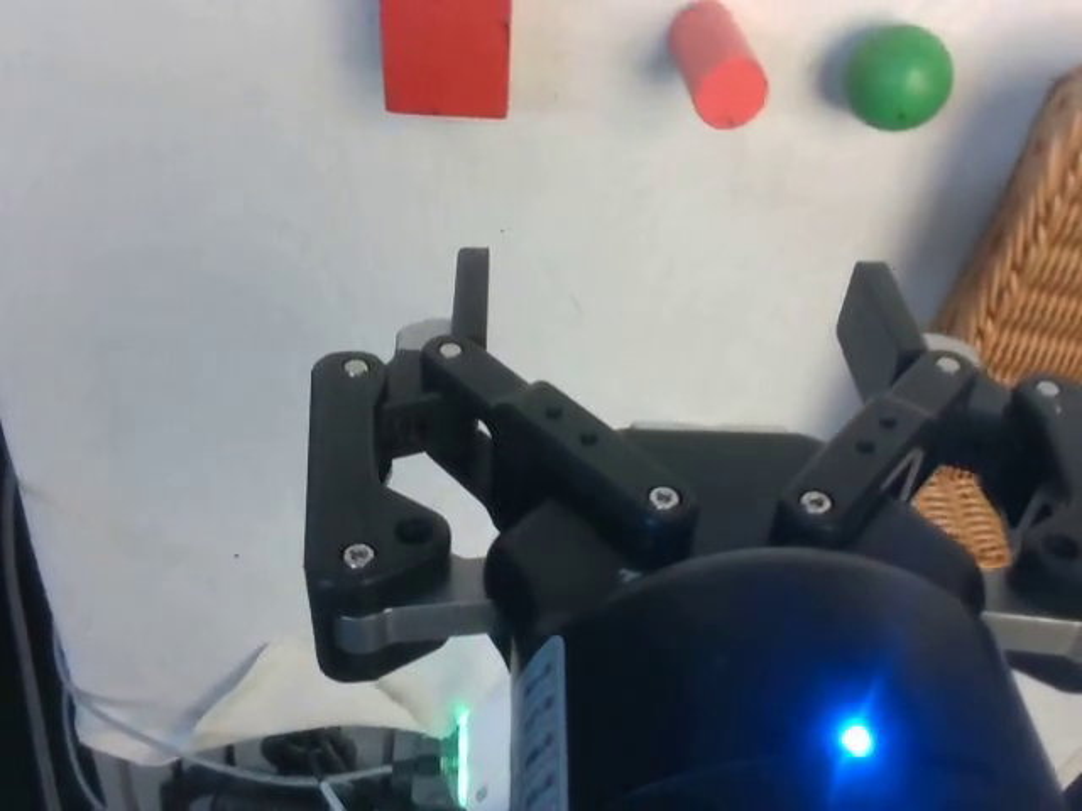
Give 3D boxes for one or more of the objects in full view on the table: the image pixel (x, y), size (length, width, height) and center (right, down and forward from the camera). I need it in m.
- green ball: [898, 76], [0.039, 0.034, 0.043], [0.145, -0.141, 0.435] m

